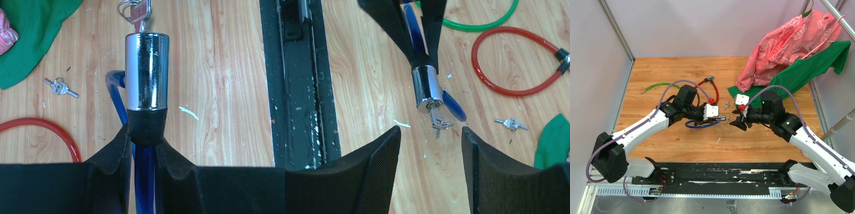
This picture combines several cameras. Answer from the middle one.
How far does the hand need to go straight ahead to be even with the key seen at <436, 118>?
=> Estimated 16 mm.
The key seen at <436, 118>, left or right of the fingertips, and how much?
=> For the key seen at <436, 118>: 4 mm to the right.
